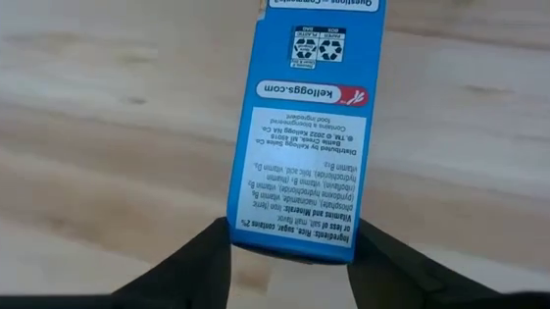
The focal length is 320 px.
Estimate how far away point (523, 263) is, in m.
0.156
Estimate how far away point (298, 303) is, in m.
0.172
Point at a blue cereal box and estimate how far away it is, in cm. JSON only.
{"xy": [303, 142], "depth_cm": 10.0}
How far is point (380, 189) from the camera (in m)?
0.170
